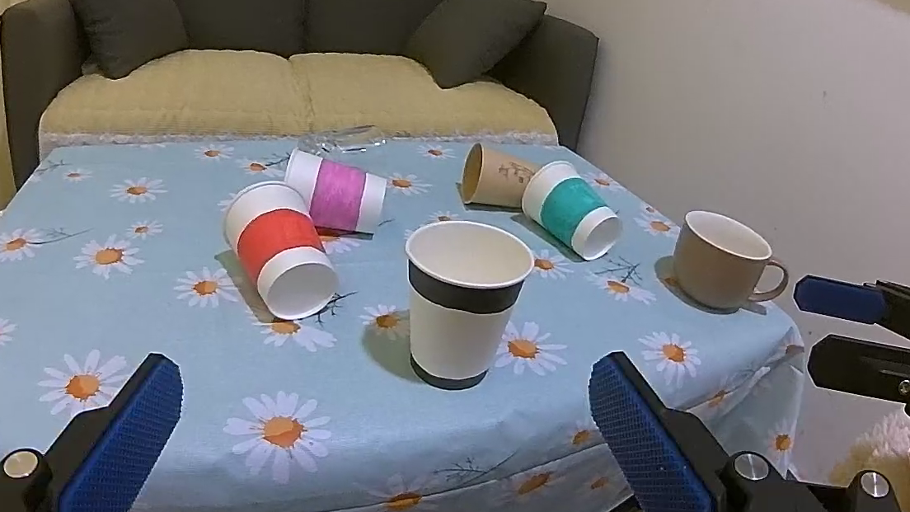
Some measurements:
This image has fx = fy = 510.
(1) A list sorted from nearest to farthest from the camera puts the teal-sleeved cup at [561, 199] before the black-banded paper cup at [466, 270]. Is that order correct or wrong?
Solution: wrong
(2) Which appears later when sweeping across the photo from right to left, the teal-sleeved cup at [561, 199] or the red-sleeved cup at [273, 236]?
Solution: the red-sleeved cup
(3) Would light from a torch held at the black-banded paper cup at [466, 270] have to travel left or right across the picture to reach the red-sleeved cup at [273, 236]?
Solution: left
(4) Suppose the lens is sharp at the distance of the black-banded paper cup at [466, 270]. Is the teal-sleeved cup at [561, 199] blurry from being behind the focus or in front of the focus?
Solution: behind the focus
